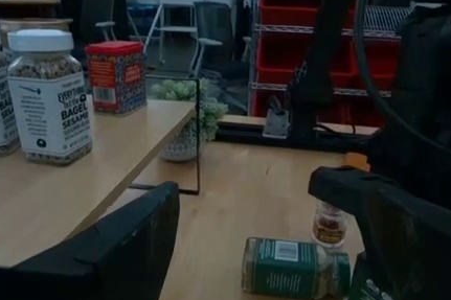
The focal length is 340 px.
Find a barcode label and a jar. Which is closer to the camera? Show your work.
Barcode label: at (286, 248), depth ≈ 35.3 cm
Jar: at (46, 78), depth ≈ 25.7 cm
Depths: 25.7 < 35.3
Answer: jar
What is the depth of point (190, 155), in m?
0.611
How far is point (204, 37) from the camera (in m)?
3.442
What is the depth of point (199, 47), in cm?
338.3
